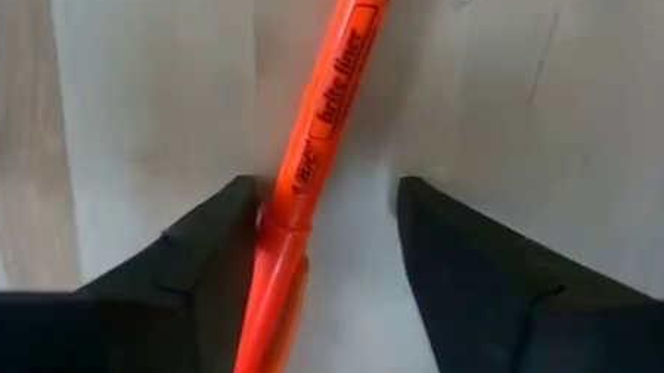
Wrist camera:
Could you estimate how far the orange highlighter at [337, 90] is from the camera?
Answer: 90 millimetres
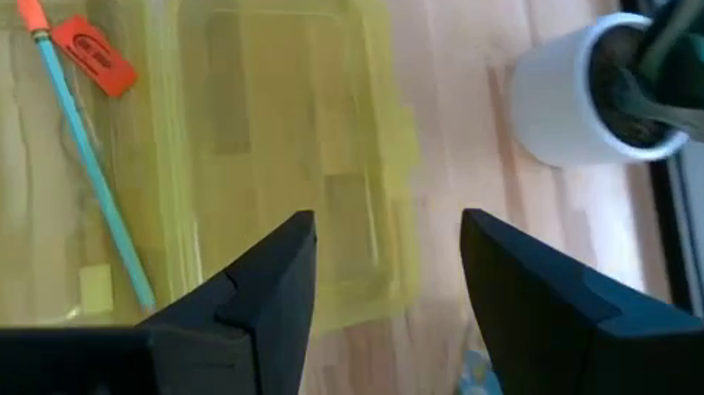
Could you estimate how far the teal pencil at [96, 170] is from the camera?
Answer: 261 millimetres
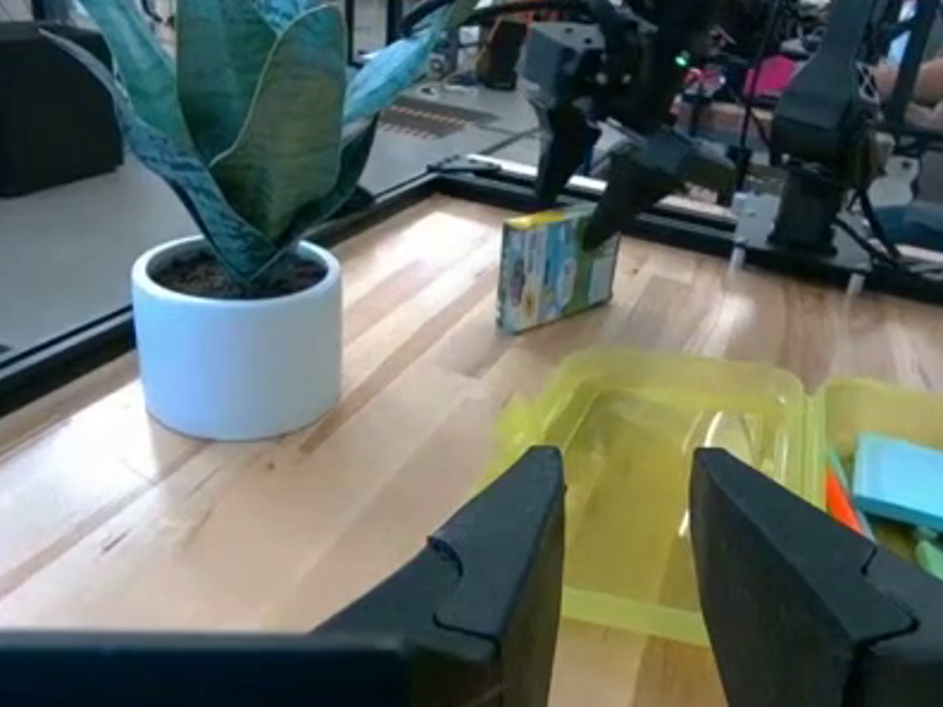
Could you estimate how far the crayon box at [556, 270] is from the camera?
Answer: 517 millimetres
